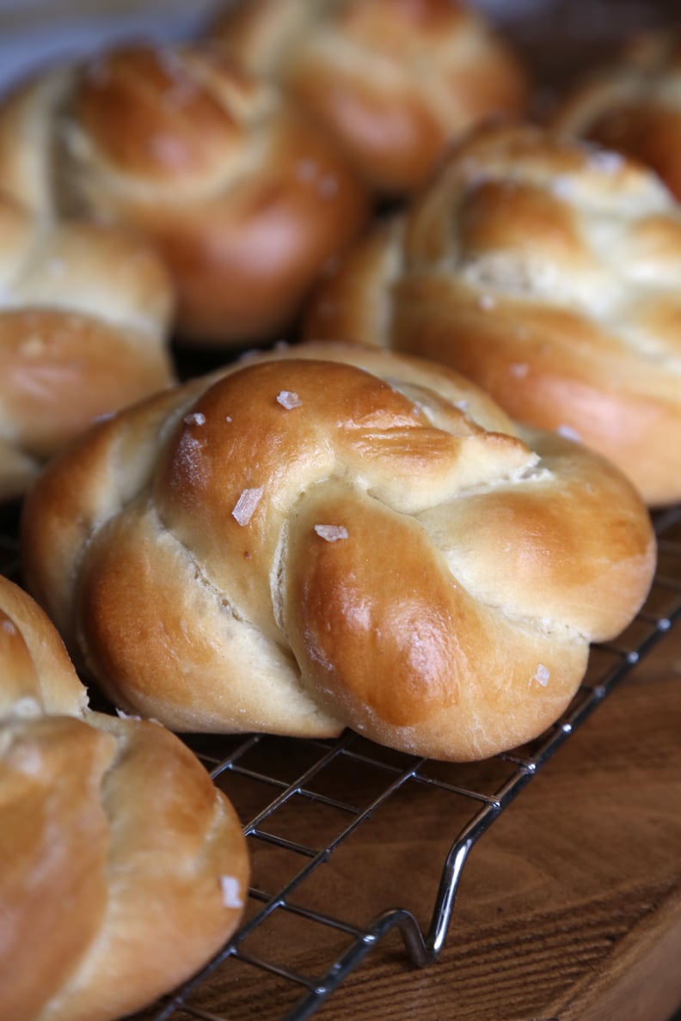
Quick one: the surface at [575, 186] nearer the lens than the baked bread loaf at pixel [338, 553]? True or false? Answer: False.
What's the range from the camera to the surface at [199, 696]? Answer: Approx. 30.6 cm.
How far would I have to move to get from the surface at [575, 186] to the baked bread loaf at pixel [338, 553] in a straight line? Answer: Approx. 13.0 cm.
